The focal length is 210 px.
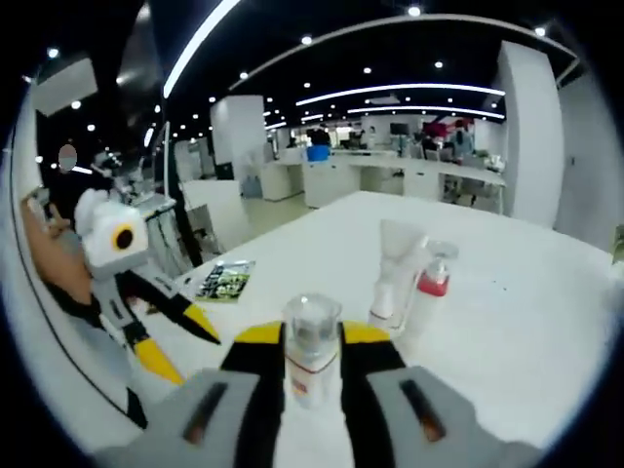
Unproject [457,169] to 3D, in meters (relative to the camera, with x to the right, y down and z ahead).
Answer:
(1.824, -0.789, 2.020)

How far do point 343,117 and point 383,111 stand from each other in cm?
123.6

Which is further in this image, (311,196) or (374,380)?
(311,196)

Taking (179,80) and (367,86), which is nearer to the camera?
(179,80)

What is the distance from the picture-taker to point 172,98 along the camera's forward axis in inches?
115.17

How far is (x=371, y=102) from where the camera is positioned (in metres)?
5.008

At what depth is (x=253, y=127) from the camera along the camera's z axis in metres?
4.143

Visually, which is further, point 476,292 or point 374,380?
point 476,292

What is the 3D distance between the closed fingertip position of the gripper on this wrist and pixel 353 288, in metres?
0.276

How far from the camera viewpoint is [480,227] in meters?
0.555

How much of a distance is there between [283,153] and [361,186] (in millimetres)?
1505

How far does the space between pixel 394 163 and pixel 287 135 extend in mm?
3696

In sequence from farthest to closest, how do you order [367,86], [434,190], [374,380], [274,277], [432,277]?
[367,86]
[434,190]
[274,277]
[432,277]
[374,380]

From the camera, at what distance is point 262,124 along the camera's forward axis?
14.081 ft

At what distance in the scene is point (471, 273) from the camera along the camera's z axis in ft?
1.173

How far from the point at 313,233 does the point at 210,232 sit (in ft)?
5.368

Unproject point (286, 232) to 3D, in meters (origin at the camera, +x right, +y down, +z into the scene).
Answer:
(-0.089, 0.003, 0.670)

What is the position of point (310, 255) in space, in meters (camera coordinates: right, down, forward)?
(-0.007, 0.062, 0.520)

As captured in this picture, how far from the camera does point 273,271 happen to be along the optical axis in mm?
469

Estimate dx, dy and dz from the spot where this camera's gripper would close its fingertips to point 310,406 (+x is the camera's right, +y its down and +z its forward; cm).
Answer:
(-1.4, 9.7, 0.2)

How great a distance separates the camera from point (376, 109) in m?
5.065

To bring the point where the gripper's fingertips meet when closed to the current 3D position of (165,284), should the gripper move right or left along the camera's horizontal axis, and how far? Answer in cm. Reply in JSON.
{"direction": "left", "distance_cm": 17.2}

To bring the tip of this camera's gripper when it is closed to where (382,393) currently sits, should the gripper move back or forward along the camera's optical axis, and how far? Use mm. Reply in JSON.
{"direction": "back", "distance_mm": 83}

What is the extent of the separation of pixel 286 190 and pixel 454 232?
11.649ft

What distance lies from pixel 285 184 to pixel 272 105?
9.634 ft

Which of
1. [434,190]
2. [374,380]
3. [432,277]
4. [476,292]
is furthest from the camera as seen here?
[434,190]

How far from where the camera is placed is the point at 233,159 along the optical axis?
4039 millimetres
